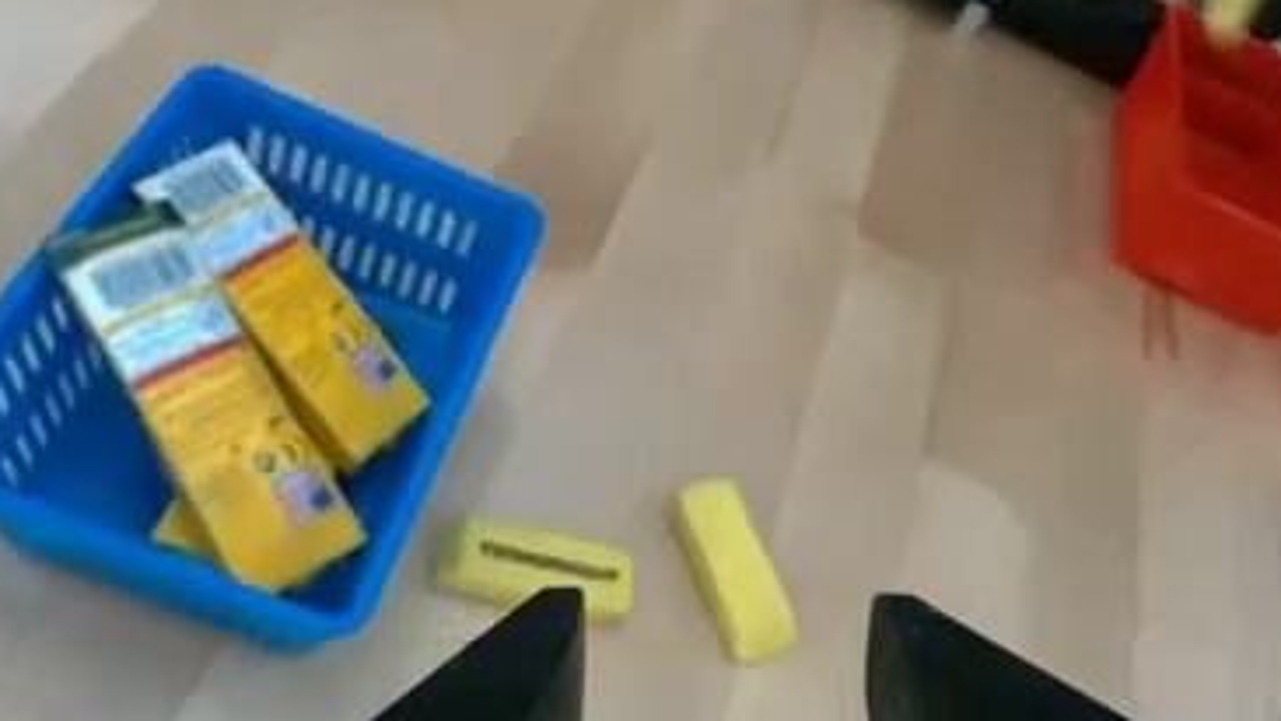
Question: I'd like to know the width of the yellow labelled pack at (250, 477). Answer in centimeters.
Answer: 3.3

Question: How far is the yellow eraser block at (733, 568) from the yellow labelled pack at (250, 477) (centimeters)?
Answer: 15.0

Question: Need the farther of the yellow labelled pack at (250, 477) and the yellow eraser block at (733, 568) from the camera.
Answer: yellow eraser block

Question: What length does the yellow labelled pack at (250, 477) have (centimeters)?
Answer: 10.2

